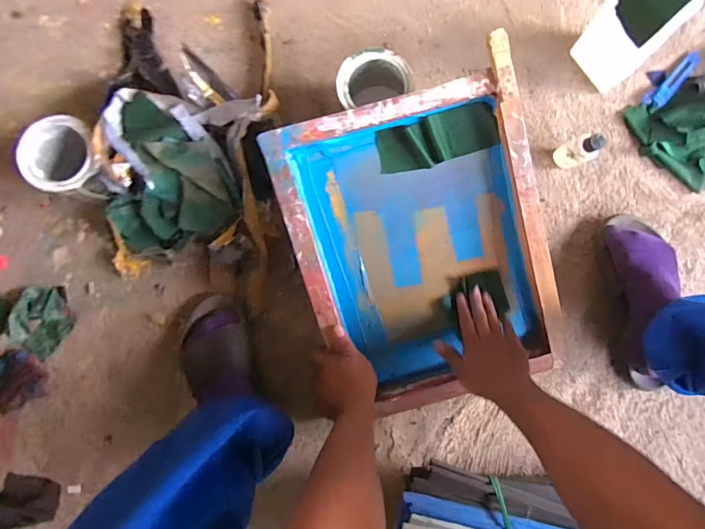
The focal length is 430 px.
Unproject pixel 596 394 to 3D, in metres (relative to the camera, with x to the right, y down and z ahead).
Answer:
(0.402, 0.213, 0.678)

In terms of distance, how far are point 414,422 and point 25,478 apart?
63.2cm

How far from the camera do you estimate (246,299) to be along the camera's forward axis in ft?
2.376

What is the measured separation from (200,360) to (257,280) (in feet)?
0.503

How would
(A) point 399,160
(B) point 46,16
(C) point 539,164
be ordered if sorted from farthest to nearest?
(B) point 46,16 → (C) point 539,164 → (A) point 399,160

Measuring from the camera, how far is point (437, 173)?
62.8 centimetres

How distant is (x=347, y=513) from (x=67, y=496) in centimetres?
60.9

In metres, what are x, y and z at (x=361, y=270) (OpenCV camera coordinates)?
(0.016, 0.009, 0.673)

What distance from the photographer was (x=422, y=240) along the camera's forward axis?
0.657 m

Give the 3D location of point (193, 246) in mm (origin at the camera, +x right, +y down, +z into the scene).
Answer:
(-259, -30, 744)

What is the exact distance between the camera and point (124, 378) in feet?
2.474

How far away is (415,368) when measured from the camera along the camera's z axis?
68.1 centimetres

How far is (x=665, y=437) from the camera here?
656 mm

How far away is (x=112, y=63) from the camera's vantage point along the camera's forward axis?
805 mm

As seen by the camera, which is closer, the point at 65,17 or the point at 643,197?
the point at 643,197

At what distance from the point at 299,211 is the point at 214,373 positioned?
298mm

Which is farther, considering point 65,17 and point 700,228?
point 65,17

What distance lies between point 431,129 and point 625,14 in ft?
1.001

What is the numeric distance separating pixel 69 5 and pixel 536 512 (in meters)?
1.103

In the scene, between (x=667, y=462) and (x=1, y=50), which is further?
(x=1, y=50)

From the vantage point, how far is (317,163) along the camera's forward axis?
63.4cm

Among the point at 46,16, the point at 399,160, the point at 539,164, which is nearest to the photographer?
the point at 399,160

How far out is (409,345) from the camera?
68.0cm
